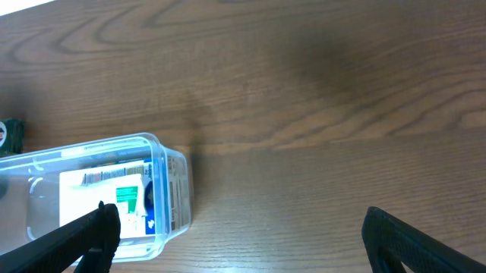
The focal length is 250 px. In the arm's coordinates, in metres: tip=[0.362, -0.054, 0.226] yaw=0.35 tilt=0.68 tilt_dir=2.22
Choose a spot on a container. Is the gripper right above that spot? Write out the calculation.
Container: at (122, 171)
Spot straight below the gripper: (282, 200)
Gap right in the image ≈ -0.199 m
Gap up in the image ≈ 0.035 m
Image right, in the arm's axes = (cos(yaw), sin(yaw)) = (cos(0.35), sin(0.35)) = (0.939, 0.343)
Image up, in the arm's axes = (-sin(yaw), cos(yaw)) = (-0.343, 0.939)
Move = gap right * image right + gap up * image up = -0.199 * (0.939, 0.343) + 0.035 * (-0.343, 0.939) = (-0.199, -0.035) m
New position = tip + move = (0.362, -0.054) + (-0.199, -0.035) = (0.163, -0.089) m
Length of the move = sqrt((-0.199)^2 + (-0.035)^2) = 0.202 m
Lined up (within 0.02 m)? 0.202 >= 0.02, so no
